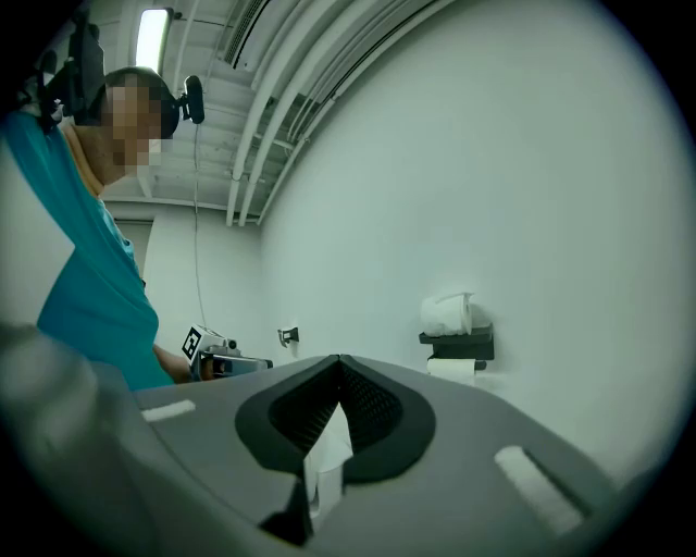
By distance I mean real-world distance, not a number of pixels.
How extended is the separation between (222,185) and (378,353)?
2499mm

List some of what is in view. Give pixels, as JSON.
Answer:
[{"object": "holder", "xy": [458, 346]}]

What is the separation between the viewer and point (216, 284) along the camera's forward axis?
5.796 ft

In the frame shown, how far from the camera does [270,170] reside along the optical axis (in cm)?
162.3

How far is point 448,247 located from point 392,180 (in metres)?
0.337

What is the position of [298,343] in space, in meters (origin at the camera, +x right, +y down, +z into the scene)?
(-0.351, 0.503, 1.137)

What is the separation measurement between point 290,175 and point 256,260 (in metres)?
1.283

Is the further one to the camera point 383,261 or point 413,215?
point 383,261

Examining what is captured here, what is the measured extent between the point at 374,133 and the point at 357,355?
3.329ft

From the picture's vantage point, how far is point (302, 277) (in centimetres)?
109.5

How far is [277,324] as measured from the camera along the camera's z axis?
1513mm

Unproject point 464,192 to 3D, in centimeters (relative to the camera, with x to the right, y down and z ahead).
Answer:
(32.8, -23.0, 36.9)

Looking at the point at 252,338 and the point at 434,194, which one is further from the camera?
the point at 252,338

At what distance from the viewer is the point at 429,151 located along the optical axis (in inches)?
17.27

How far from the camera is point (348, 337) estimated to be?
723mm

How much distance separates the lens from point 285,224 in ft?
4.609

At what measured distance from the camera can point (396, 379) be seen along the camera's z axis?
3.01 inches
